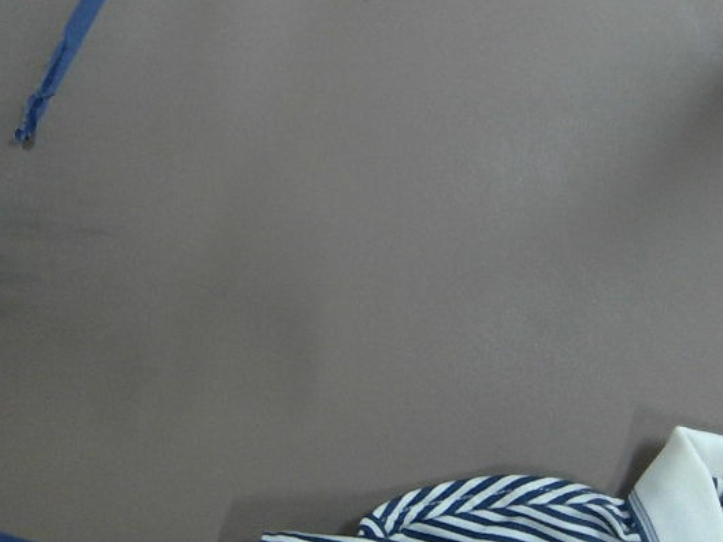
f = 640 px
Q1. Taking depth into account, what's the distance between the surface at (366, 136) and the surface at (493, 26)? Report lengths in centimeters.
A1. 10.4 centimetres

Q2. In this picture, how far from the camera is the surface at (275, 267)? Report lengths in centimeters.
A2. 27.3 centimetres

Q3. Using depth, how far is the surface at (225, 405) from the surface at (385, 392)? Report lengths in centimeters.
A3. 6.6 centimetres

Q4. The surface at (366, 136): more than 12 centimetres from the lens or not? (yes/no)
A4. yes

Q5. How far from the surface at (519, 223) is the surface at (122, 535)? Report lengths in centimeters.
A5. 21.7 centimetres

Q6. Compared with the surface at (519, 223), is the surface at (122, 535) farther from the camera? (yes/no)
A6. no

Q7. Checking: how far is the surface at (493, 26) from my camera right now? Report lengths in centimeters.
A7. 34.5 centimetres

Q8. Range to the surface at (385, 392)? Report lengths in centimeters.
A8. 26.8 centimetres

